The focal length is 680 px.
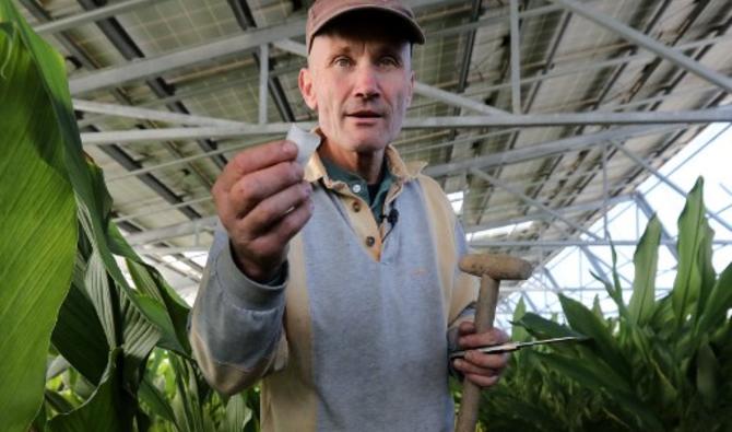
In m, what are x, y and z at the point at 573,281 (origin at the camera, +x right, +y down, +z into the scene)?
(4.73, 1.50, 15.59)

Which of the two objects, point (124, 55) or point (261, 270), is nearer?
point (261, 270)

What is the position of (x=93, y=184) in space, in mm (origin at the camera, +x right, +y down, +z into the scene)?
(-232, -27, 582)

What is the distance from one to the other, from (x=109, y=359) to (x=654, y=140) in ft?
30.4

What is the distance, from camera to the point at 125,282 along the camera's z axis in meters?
0.55

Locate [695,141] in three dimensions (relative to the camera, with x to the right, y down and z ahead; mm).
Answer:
(4431, -999, 9188)

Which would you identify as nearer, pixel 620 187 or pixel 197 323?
pixel 197 323

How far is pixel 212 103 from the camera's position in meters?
4.59

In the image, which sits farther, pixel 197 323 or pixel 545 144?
pixel 545 144

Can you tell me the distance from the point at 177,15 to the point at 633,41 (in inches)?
94.4

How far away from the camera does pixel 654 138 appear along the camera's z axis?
8.75 metres

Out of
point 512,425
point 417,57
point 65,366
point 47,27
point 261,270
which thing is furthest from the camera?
point 417,57

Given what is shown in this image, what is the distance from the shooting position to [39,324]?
1.32ft

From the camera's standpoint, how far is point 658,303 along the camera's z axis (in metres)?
1.06

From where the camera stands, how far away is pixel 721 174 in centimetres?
958

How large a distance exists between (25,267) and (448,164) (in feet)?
23.3

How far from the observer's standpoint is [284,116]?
16.2 ft

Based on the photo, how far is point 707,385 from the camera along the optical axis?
80 centimetres

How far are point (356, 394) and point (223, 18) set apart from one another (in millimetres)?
3268

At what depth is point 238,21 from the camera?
12.1 feet

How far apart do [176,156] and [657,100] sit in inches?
176

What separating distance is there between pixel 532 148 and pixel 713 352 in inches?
253

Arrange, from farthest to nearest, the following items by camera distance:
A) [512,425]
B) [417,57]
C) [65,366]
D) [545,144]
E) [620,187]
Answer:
[620,187]
[545,144]
[417,57]
[512,425]
[65,366]
